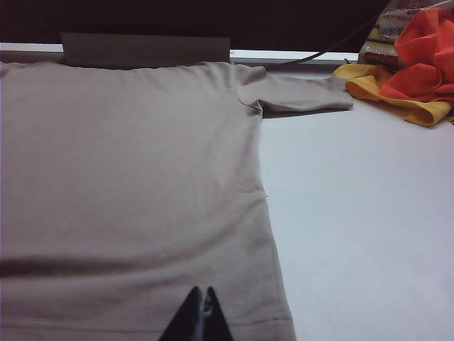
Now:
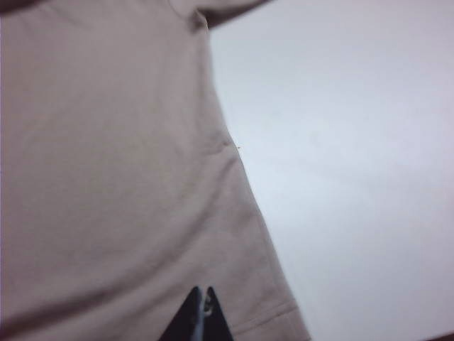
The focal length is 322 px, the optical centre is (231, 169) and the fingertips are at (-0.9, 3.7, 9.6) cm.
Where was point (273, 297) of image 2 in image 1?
[272, 304]
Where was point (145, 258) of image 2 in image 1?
[164, 248]
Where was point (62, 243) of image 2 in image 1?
[94, 220]
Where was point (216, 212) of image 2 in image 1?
[236, 233]
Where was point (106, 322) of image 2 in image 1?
[112, 285]
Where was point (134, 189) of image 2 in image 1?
[169, 200]
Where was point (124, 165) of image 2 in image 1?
[166, 182]
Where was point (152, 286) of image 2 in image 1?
[163, 270]
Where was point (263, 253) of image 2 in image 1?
[270, 270]
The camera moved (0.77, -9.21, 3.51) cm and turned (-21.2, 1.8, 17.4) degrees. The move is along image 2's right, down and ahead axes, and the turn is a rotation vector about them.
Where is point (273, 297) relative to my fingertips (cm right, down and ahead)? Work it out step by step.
Same point in image 1: (272, 304)
Lens distortion: small
Corrected for the turn = (272, 304) rotated by (21.2, -1.8, -17.4) degrees = (278, 164)
Shift in y = 164 - 297 = -133 px
Pixels from centre = 164 - 169 = -5 px
Depth = (focal length × move down - pixels from centre × move ahead) / shift = (322 × (-9.21) - (-5) × 3.51) / (-133) = (-2965.62 - (-17.55)) / (-133) = -2948.07 / (-133) = 22.2 cm
Right of the camera = (x - centre x) × depth / focal length = (273 - 231) × 22.2 / 322 = 2.9 cm
Down from the camera = (y - centre y) × depth / focal length = (297 - 169) × 22.2 / 322 = 8.8 cm
From the fingertips = (right, down, depth) - fingertips = (2.9, 8.8, 22.2) - (-0.9, 3.7, 9.6) = (3.8, 5.1, 12.6) cm
Would closing now pinch that exact spot? no
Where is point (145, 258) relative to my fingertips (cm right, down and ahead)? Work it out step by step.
Same point in image 1: (164, 248)
Lens distortion: small
Corrected for the turn = (164, 248) rotated by (21.2, -1.8, -17.4) degrees = (164, 147)
Shift in y = 147 - 258 = -111 px
Pixels from centre = 147 - 169 = -22 px
Depth = (focal length × move down - pixels from centre × move ahead) / shift = (322 × (-9.21) - (-22) × 3.51) / (-111) = (-2965.62 - (-77.22)) / (-111) = -2888.4 / (-111) = 26.0 cm
Right of the camera = (x - centre x) × depth / focal length = (145 - 231) × 26.0 / 322 = -6.9 cm
Down from the camera = (y - centre y) × depth / focal length = (258 - 169) × 26.0 / 322 = 7.2 cm
From the fingertips = (right, down, depth) - fingertips = (-6.9, 7.2, 26.0) - (-0.9, 3.7, 9.6) = (-6.0, 3.5, 16.4) cm
Would closing now pinch that exact spot? no
